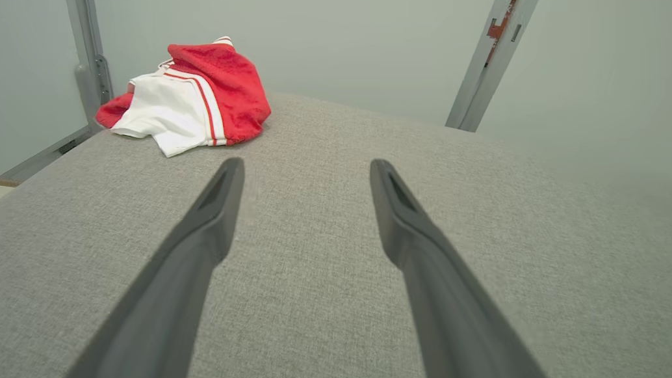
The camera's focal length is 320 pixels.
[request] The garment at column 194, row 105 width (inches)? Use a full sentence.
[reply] From the image, the width of the garment at column 194, row 105 is estimated at 8.5 inches.
